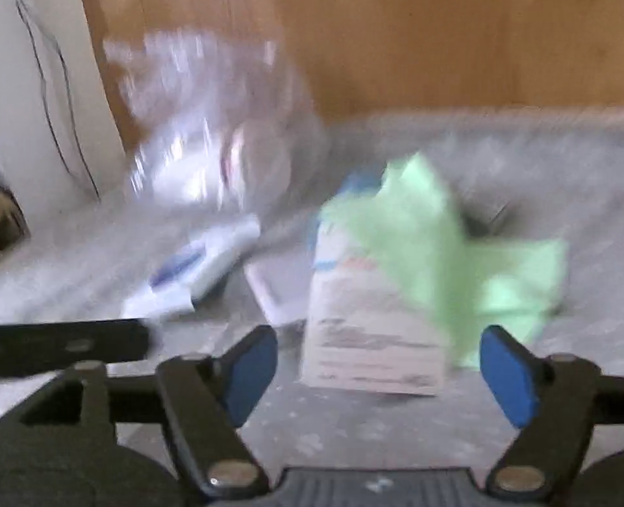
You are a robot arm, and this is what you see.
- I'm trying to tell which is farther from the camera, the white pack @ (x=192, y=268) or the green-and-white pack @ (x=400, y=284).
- the white pack
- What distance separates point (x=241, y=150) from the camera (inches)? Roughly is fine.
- about 18 inches
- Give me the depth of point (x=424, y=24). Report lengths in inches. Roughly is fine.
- about 16 inches
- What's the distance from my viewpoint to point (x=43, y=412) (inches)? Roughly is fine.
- about 3 inches
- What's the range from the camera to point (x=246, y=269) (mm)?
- about 350 millimeters
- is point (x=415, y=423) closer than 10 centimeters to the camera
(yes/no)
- no
